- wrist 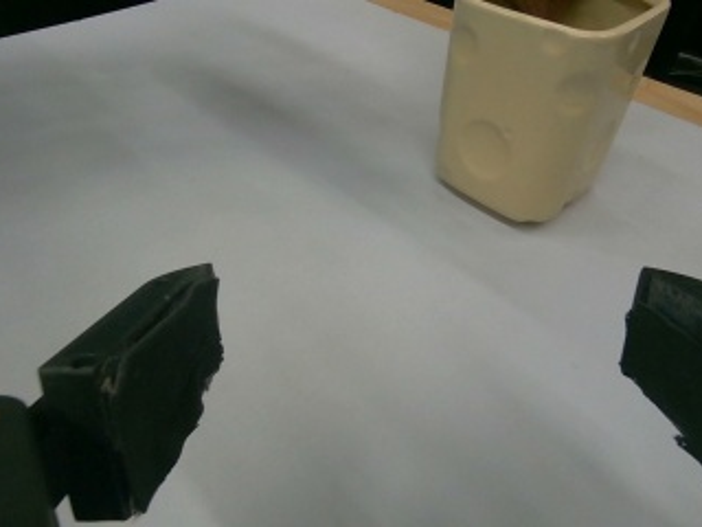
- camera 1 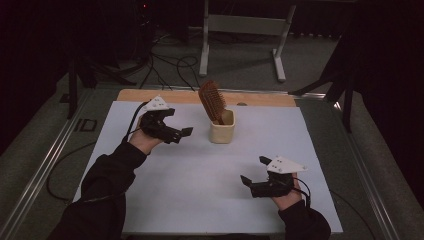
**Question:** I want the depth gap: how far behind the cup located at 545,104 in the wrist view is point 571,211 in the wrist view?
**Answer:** Roughly 67 millimetres farther from the camera.

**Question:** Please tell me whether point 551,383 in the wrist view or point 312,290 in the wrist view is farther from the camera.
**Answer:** Point 312,290 in the wrist view, by depth.

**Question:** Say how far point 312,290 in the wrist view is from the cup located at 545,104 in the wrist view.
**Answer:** About 140 millimetres apart.

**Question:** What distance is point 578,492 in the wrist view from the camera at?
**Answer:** Roughly 171 millimetres from the viewpoint.

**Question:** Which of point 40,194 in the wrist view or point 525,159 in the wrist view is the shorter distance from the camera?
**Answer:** The nearer one is point 525,159 in the wrist view.

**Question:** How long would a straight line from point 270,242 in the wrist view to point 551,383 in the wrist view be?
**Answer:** approx 158 millimetres

